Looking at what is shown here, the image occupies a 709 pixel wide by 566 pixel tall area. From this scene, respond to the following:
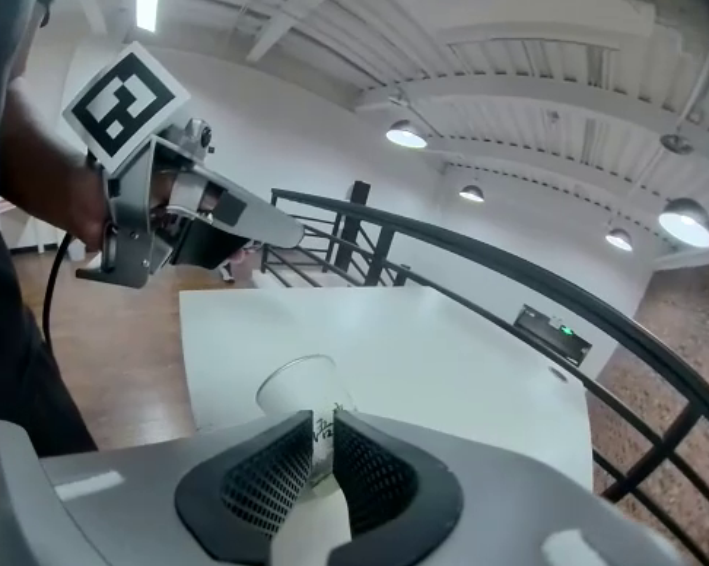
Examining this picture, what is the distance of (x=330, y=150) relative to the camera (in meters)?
3.602

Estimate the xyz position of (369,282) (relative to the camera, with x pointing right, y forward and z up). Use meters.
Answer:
(0.082, 1.169, 0.005)

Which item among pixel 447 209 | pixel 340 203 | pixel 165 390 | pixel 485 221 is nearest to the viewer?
pixel 165 390

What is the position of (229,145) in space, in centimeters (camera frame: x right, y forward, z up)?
(-169.3, 258.9, 201.6)

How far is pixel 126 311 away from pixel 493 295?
640.2 centimetres

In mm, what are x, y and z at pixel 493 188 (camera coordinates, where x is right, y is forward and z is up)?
(3524, 5042, 2385)

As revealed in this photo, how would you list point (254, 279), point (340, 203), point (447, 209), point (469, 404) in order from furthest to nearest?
point (447, 209)
point (254, 279)
point (340, 203)
point (469, 404)

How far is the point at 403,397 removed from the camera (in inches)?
10.23

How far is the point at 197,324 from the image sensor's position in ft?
0.838

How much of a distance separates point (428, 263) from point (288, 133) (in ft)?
14.757

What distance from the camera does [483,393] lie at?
0.312 m

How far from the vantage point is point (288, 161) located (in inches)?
127.48

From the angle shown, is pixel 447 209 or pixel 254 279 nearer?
pixel 254 279

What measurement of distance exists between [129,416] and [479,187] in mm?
7080

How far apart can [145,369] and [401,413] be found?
56.78 inches

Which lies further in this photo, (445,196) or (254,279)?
(445,196)

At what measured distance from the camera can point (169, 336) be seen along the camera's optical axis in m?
1.169

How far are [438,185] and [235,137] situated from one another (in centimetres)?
512.4

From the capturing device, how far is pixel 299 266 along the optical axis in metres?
2.664

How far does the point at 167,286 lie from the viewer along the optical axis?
163.0 cm

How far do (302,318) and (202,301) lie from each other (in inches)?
6.72

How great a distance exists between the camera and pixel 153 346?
3.392ft

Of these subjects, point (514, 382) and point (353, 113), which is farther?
point (353, 113)
